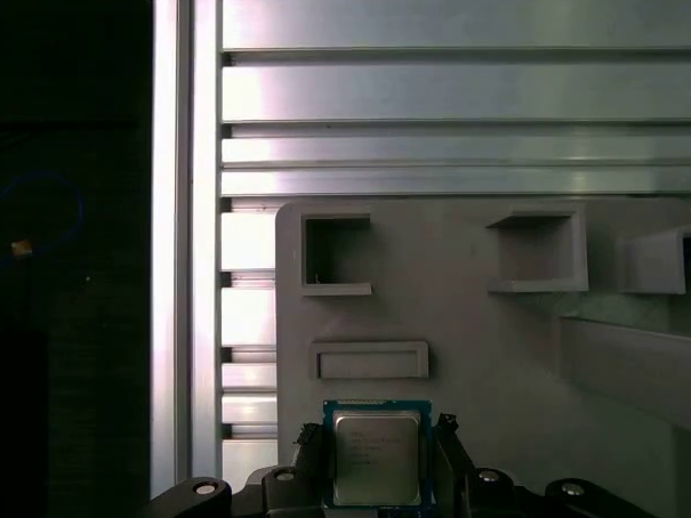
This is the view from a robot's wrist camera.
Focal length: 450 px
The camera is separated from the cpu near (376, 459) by 0.143 m.
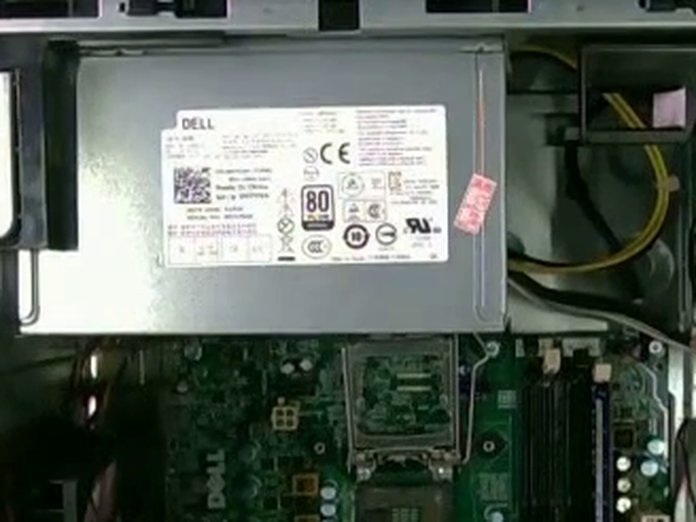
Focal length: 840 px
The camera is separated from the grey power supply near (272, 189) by 0.232 m.
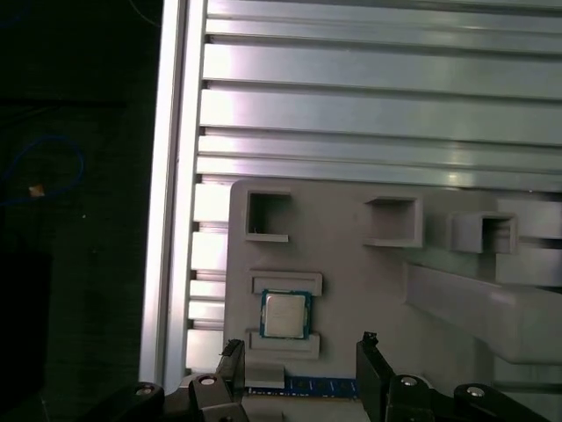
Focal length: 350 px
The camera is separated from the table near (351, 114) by 0.292 m.
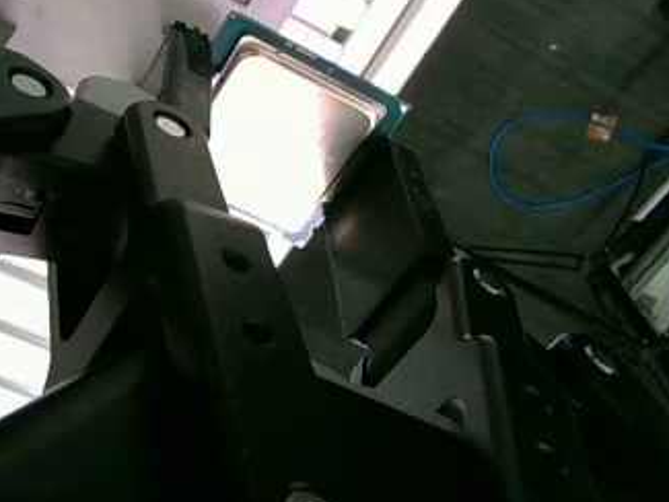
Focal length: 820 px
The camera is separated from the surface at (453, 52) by 1.312 m.
